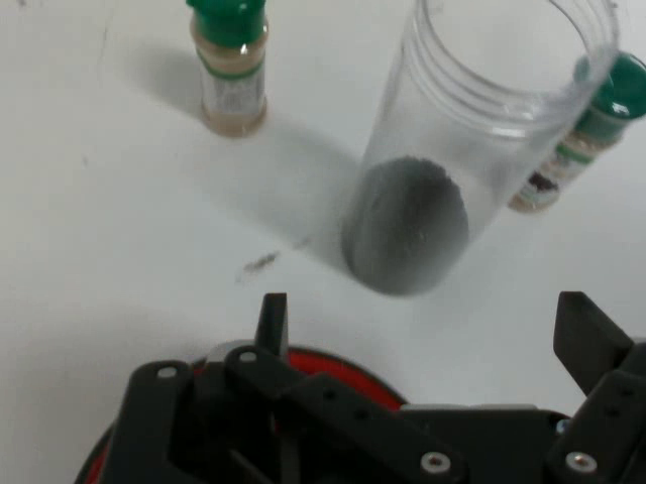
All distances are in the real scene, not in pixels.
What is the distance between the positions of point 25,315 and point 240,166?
0.137 m

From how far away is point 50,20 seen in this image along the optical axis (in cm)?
38.0

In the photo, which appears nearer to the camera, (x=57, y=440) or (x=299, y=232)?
(x=57, y=440)

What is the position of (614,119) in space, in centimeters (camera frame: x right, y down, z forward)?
(13.0, -5.5, 27.7)

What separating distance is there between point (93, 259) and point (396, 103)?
19.5cm

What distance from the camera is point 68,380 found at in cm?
30.0

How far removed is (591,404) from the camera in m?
0.110

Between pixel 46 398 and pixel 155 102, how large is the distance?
0.176 meters

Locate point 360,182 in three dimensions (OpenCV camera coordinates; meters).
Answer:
(0.017, -0.027, 0.280)

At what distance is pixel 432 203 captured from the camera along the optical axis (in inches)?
9.27

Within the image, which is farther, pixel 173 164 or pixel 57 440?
pixel 173 164

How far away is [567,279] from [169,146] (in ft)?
0.786

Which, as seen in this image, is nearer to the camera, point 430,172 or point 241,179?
point 430,172

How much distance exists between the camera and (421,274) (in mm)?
304

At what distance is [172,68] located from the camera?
0.375 m

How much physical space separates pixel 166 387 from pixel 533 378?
0.248 m

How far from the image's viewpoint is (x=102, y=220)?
334 millimetres

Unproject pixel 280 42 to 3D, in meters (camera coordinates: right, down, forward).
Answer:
(-0.028, -0.126, 0.390)

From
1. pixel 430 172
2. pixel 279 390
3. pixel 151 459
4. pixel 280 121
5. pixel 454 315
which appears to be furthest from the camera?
pixel 280 121

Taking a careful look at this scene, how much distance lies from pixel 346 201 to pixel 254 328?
0.299 feet

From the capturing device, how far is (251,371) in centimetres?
13.2

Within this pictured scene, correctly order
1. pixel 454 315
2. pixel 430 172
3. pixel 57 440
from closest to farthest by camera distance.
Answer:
1. pixel 430 172
2. pixel 57 440
3. pixel 454 315

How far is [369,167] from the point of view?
0.258 metres
